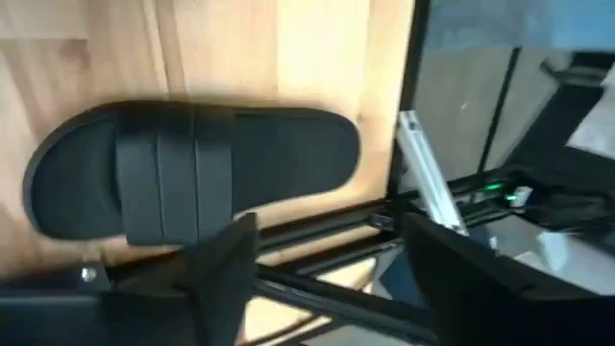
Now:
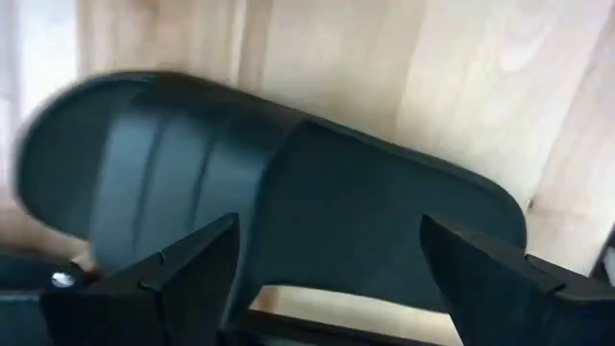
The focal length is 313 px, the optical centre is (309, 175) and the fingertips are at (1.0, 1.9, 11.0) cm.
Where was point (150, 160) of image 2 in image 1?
[156, 173]
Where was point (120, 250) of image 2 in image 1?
[152, 236]
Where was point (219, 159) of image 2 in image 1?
[200, 157]
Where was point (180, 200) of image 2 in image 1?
[187, 192]
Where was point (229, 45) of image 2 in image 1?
[153, 66]
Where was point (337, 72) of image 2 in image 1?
[236, 69]
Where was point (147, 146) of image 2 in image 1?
[150, 164]
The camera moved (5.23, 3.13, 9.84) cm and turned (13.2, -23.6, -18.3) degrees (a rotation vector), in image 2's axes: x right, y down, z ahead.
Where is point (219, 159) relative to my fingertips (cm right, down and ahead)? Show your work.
Same point in image 1: (200, 157)
Lens distortion: small
Corrected for the turn = (200, 157) rotated by (-13.2, 23.6, 18.3) degrees = (330, 217)
Shift in x = 330 - 219 = 111 px
Pixels from centre = 330 - 309 = 21 px
Depth = (focal length * move right - pixels from centre * move ahead) / shift = (313 * 5.23 - 21 * 9.84) / 111 = (1636.99 - 206.64) / 111 = 1430.35 / 111 = 12.9 cm
Right of the camera = (x - centre x) * depth / focal length = (219 - 309) * 12.9 / 313 = -3.7 cm
Down from the camera = (y - centre y) * depth / focal length = (159 - 175) * 12.9 / 313 = -0.7 cm
From the fingertips = (right, down, depth) - fingertips = (-3.7, -0.7, 12.9) - (1.0, 1.9, 11.0) = (-4.7, -2.6, 1.9) cm
Between the fingers? no
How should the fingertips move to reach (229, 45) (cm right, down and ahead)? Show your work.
Same point in image 1: (153, 66)
Lens distortion: small
Corrected for the turn = (153, 66) rotated by (-13.2, 23.6, 18.3) degrees = (321, 130)
Shift in x = 321 - 229 = 92 px
Pixels from centre = 321 - 309 = 12 px
Depth = (focal length * move right - pixels from centre * move ahead) / shift = (313 * 5.23 - 12 * 9.84) / 92 = (1636.99 - 118.08) / 92 = 1518.91 / 92 = 16.5 cm
Right of the camera = (x - centre x) * depth / focal length = (229 - 309) * 16.5 / 313 = -4.2 cm
Down from the camera = (y - centre y) * depth / focal length = (45 - 175) * 16.5 / 313 = -6.9 cm
From the fingertips = (right, down, depth) - fingertips = (-4.2, -6.9, 16.5) - (1.0, 1.9, 11.0) = (-5.2, -8.8, 5.5) cm
Between the fingers? no
